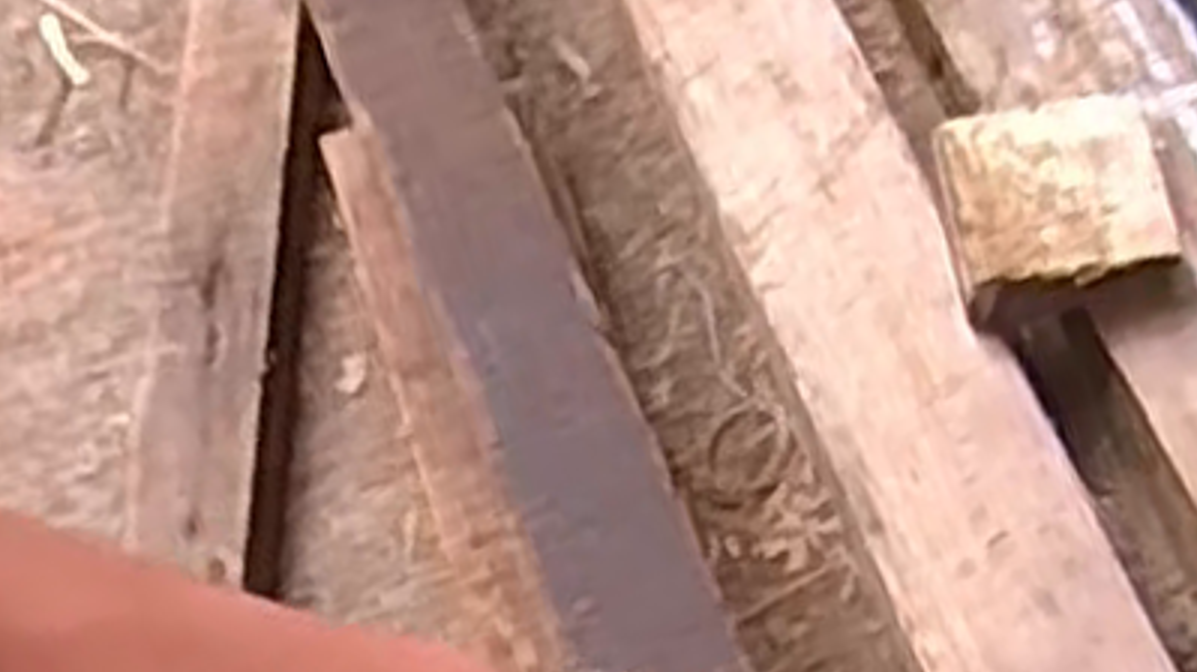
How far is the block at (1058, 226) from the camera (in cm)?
55.6
